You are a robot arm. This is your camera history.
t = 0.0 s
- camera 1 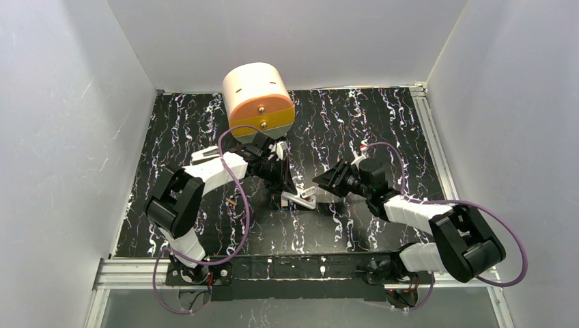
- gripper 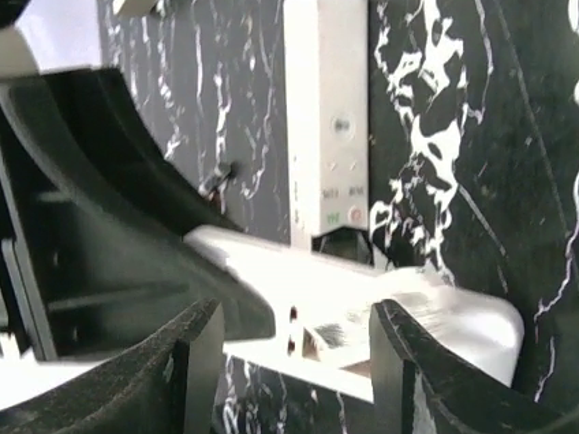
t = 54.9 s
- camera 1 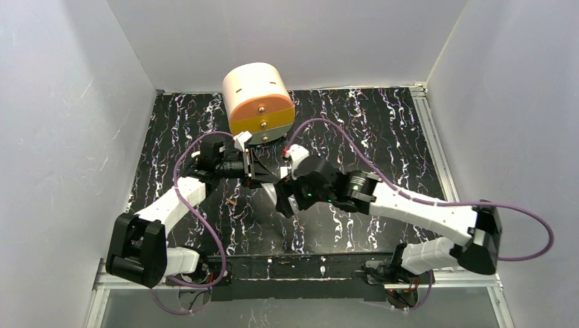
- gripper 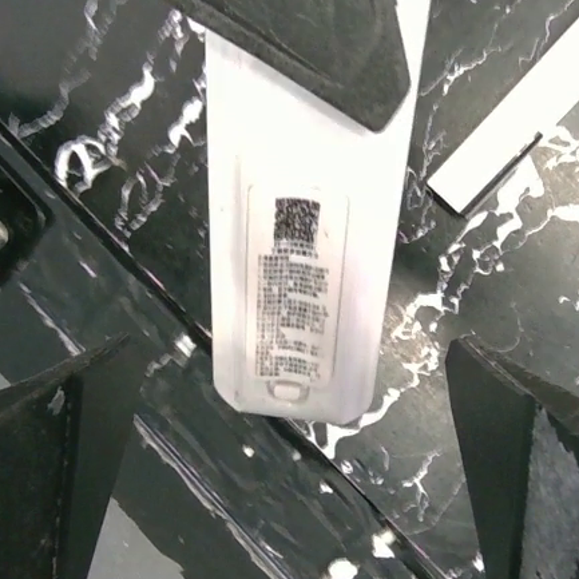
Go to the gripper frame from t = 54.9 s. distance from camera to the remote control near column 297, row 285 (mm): 146
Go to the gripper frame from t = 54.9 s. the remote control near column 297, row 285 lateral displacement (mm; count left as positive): -2
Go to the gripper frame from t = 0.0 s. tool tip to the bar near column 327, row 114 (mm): 121
